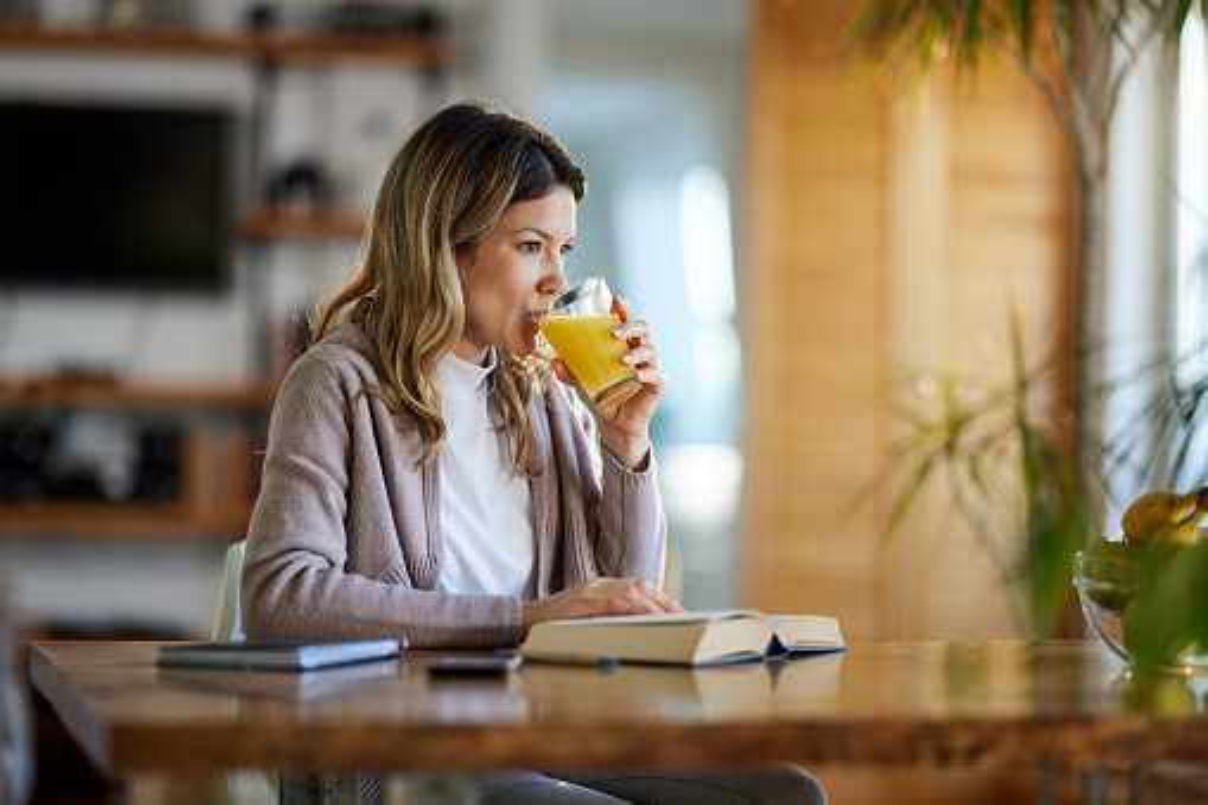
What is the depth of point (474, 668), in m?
2.315
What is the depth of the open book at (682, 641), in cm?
242.0
